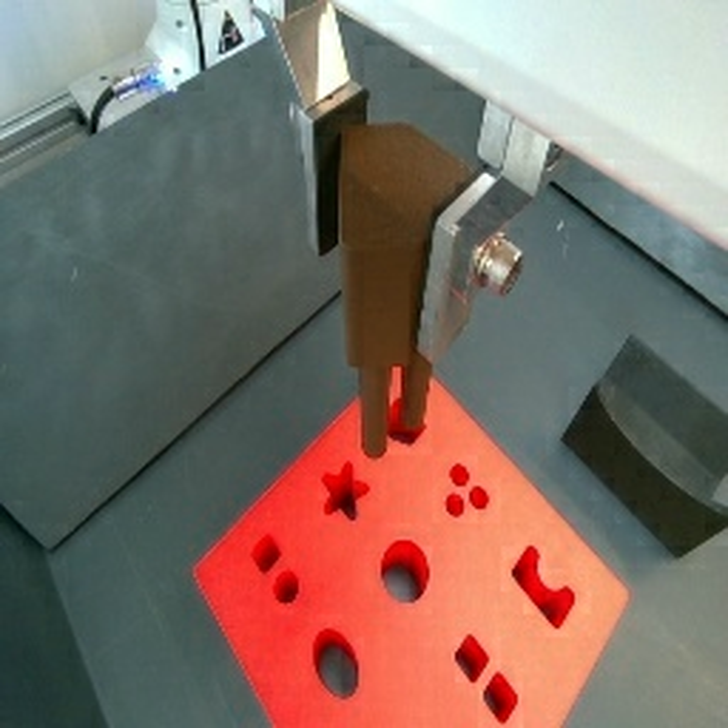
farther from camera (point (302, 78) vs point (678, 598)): point (678, 598)
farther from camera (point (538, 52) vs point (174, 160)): point (174, 160)
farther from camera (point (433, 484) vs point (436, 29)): point (433, 484)
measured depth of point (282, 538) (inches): 13.2
